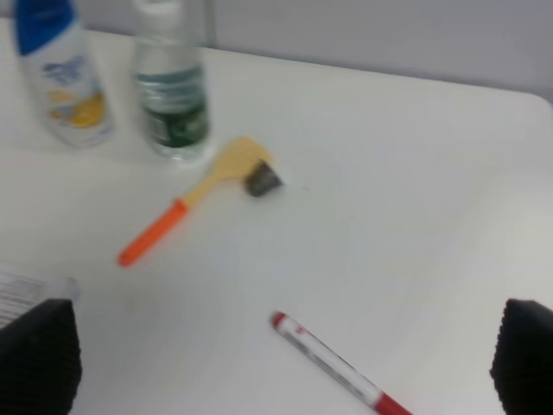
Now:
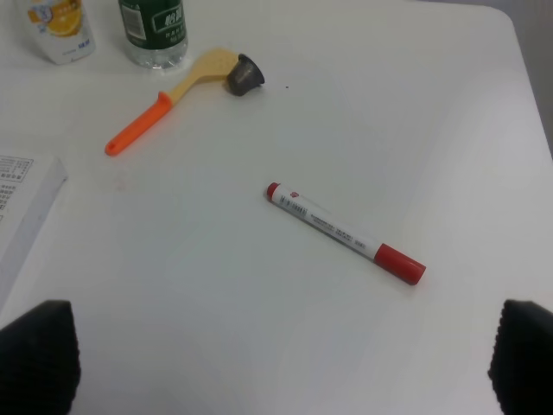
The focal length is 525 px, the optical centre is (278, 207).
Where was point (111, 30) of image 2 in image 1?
[134, 107]
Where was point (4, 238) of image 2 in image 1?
hidden
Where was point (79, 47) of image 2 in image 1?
[100, 133]
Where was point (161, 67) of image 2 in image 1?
[181, 157]
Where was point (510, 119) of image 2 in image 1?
[532, 244]
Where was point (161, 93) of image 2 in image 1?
[176, 200]
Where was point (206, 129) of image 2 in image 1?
[220, 235]
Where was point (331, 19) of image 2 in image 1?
[359, 103]
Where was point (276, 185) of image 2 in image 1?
[283, 316]
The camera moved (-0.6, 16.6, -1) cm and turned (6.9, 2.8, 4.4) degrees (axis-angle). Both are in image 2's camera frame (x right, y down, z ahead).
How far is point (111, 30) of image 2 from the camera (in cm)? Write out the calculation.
Match in image 1: (134, 107)
Lens distortion: small
Without the rotation = (134, 107) rotated by (-6.9, -2.8, -4.4) degrees = (103, 183)
Shift in y = 183 - 30 = 153 px
Pixels from centre = 183 - 207 = -24 px
Depth = (focal length * move down - pixels from centre * move ahead) / shift = (525 * 16.6 - (-24) * (-1)) / 153 = (8715 - 24) / 153 = 8691 / 153 = 56.8 cm
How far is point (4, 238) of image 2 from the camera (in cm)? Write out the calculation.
Match in image 1: hidden, so can't triangulate
Estimated depth ~ 39.1 cm
